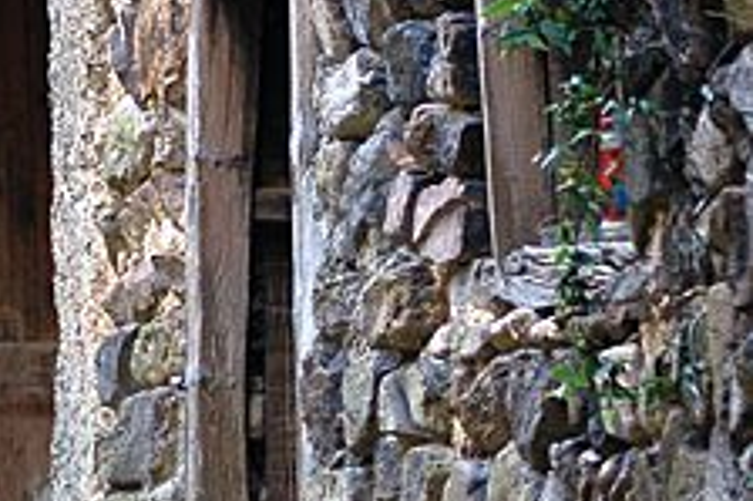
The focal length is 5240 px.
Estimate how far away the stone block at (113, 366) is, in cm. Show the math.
Endpoints: (116, 328), (114, 406)
Physical span ≈ 16.4 cm
Span in pixels = √((116 − 114)² + (406 − 328)²) = 78 px
Distance from the camera = focal length × physical span ÷ span in pixels = 5240 × 16.4 ÷ 78 = 1101.7 cm
